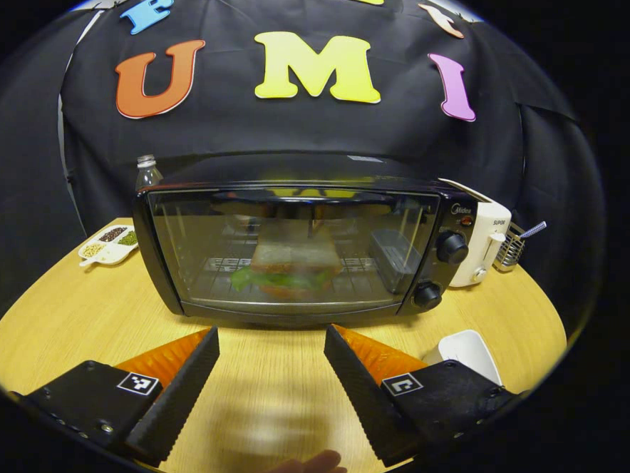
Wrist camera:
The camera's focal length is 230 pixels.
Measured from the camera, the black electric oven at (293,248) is 18.5 centimeters away.
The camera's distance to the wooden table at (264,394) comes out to 16.5 centimeters.
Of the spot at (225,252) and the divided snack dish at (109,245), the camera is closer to the spot at (225,252).
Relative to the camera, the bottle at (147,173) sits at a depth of 24.8 centimeters.
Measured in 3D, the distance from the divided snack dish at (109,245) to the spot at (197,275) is 32.3 centimeters.
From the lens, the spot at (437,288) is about 22.3 centimeters away.
